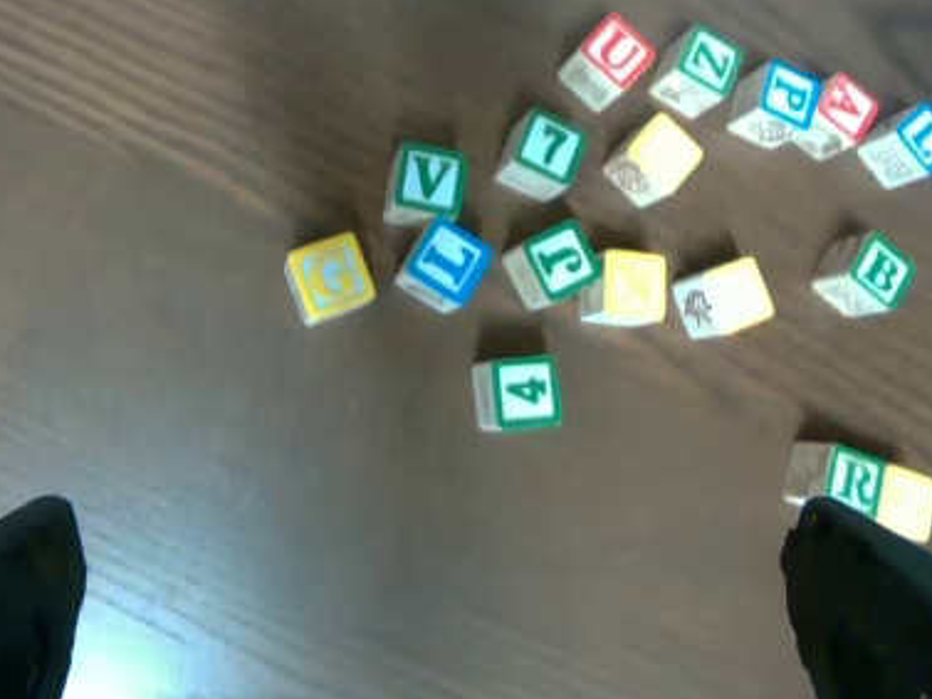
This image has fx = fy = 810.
Input: Is the gripper located right or left of the block at pixel (327,270) in the camera view? Answer in JSON.
Output: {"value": "right"}
Input: If the gripper travels 13 in the way it's pointing, do its fingertips stop short of the point level with the block at pixel (327,270)? Answer in JSON.
Output: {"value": false}
Input: In the photo, is the yellow cube at pixel (624,300) further right or further left than the block at pixel (327,270)? Answer in JSON.
Output: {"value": "right"}
Input: in the frame, does the blue-lettered cube at pixel (448,260) sit left or right of the yellow cube at pixel (624,300)? Answer in JSON.
Output: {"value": "left"}
